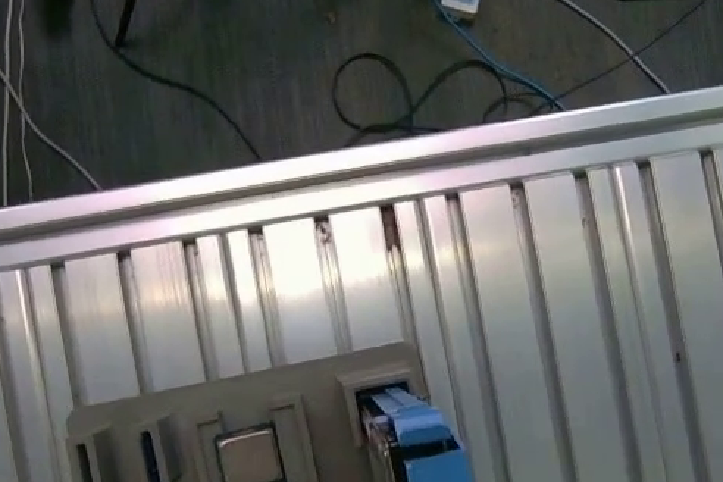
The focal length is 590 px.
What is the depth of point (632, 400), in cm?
35.2
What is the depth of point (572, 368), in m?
0.352
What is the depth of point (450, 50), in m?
1.202
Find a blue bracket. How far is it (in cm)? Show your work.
Pixel: (435, 463)
Endpoints: (404, 468), (461, 448)
Apparent size = √((461 - 404)² + (468 - 448)²) = 60 px
True size ≈ 2.0 cm
Depth = focal length · true size / apparent size = 590 · 2.0 / 60 = 19.7 cm
